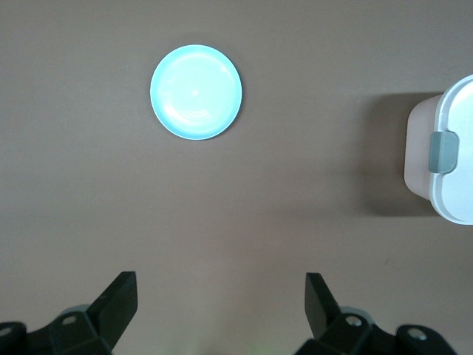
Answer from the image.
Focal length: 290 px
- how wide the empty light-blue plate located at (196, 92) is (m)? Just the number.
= 0.187
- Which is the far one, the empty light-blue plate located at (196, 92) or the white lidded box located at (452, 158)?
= empty light-blue plate
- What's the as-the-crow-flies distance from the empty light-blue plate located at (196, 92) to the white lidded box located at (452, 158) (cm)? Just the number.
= 46.7
